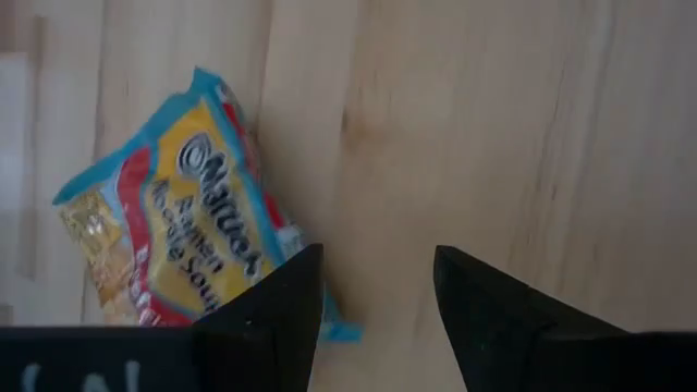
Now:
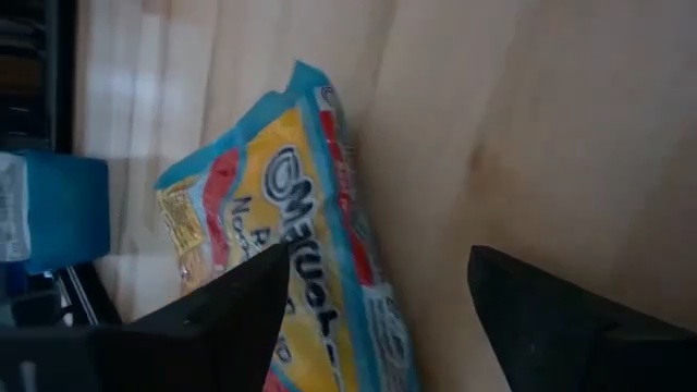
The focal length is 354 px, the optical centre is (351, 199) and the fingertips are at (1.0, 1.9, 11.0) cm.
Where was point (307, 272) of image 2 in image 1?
[228, 227]
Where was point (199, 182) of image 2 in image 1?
[110, 182]
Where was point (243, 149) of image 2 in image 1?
[153, 145]
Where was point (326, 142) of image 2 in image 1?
[231, 123]
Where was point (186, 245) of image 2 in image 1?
[100, 248]
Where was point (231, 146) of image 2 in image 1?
[139, 147]
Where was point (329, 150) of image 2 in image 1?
[234, 129]
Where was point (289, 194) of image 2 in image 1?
[204, 168]
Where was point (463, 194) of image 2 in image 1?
[343, 153]
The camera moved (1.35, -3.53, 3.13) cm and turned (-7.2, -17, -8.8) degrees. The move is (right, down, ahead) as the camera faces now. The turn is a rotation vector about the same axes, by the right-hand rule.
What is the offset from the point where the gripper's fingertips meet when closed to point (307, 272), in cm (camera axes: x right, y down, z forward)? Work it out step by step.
Match in image 1: (228, 227)
Lens distortion: small
Corrected for the turn = (228, 227) rotated by (7.2, 17, 8.8) degrees = (338, 172)
Disparity in y = 172 - 272 = -100 px
Pixels from centre = 172 - 199 = -27 px
Depth = (focal length · move down - pixels from centre · move ahead) / disparity = (354 · (-3.53) - (-27) · 3.13) / (-100) = (-1249.62 - (-84.51)) / (-100) = -1165.11 / (-100) = 11.7 cm
Right of the camera = (x - centre x) · depth / focal length = (307 - 351) · 11.7 / 354 = -1.5 cm
Down from the camera = (y - centre y) · depth / focal length = (272 - 199) · 11.7 / 354 = 2.4 cm
Offset = (right, down, depth) - fingertips = (-1.5, 2.4, 11.7) - (1.0, 1.9, 11.0) = (-2.5, 0.5, 0.7) cm
Between the fingers? maybe
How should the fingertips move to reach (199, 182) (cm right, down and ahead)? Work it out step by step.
Match in image 1: (110, 182)
Lens distortion: small
Corrected for the turn = (110, 182) rotated by (7.2, 17, 8.8) degrees = (246, 117)
Disparity in y = 117 - 182 = -65 px
Pixels from centre = 117 - 199 = -82 px
Depth = (focal length · move down - pixels from centre · move ahead) / disparity = (354 · (-3.53) - (-82) · 3.13) / (-65) = (-1249.62 - (-256.66)) / (-65) = -992.96 / (-65) = 15.3 cm
Right of the camera = (x - centre x) · depth / focal length = (199 - 351) · 15.3 / 354 = -6.6 cm
Down from the camera = (y - centre y) · depth / focal length = (182 - 199) · 15.3 / 354 = -0.7 cm
Offset = (right, down, depth) - fingertips = (-6.6, -0.7, 15.3) - (1.0, 1.9, 11.0) = (-7.6, -2.6, 4.3) cm
Between the fingers? no
